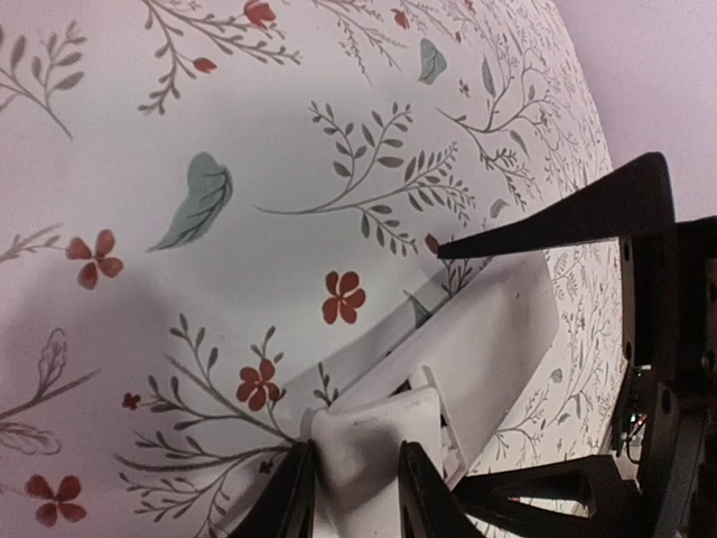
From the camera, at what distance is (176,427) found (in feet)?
0.25

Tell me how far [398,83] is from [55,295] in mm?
136

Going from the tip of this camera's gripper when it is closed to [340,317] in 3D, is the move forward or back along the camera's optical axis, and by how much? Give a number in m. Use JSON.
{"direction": "forward", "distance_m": 0.017}

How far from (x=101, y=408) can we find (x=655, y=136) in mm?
672

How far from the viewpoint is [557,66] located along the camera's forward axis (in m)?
0.33

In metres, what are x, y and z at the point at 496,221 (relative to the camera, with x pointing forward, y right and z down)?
(0.179, 0.070, -0.021)

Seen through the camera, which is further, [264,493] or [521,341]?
[521,341]

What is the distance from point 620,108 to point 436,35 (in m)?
0.48

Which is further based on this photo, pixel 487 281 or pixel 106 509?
pixel 487 281

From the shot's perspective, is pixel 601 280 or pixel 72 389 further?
pixel 601 280

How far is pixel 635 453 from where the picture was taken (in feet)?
1.22

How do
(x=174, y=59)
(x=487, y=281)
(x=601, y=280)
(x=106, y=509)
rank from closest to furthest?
(x=106, y=509) < (x=174, y=59) < (x=487, y=281) < (x=601, y=280)

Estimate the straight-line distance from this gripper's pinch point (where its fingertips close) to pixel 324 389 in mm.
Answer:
22

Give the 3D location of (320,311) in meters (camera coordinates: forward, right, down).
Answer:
(0.106, -0.010, 0.013)

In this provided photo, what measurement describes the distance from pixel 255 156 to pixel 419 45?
0.11 meters

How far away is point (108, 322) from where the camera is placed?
0.07 m

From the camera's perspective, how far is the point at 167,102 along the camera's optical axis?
81 mm

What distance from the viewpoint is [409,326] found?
0.13 meters

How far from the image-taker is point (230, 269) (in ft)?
0.29

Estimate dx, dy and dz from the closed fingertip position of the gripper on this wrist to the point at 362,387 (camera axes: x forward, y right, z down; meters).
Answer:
(0.012, 0.002, -0.017)

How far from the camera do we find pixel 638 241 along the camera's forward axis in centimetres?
11.6

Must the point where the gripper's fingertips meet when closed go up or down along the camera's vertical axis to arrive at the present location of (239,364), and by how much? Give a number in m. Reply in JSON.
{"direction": "up", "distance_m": 0.028}

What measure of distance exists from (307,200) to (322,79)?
1.70 inches

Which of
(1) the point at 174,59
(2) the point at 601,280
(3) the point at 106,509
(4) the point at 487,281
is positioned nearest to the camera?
(3) the point at 106,509

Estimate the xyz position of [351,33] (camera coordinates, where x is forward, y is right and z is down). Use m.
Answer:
(0.127, -0.002, -0.087)

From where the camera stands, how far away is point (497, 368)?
0.13 meters

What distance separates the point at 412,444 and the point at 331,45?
5.06 inches
